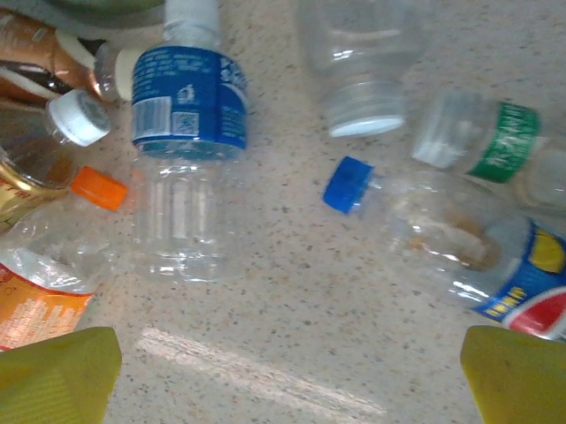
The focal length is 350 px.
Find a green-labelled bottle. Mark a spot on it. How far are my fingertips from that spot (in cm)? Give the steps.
Where the fingertips would meet: pixel (289, 344), depth ≈ 9.3 cm
Green-labelled bottle: pixel (504, 150), depth ≈ 16.3 cm
Forward = object depth − fingertip depth = 16.3 − 9.3 = 7.0 cm
Right of the fingertips ≈ 10.3 cm
Down from the fingertips ≈ -6.6 cm
Total distance = √(forward² + right² + down²) = √(7.0² + 10.3² + (-6.6)²) = 14.1 cm
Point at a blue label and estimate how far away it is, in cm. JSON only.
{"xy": [187, 95], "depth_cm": 16.8}
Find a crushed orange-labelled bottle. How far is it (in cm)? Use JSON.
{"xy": [35, 300], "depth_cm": 19.3}
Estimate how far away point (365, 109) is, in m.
0.162
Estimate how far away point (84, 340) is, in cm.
8.0
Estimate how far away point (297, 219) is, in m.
0.223
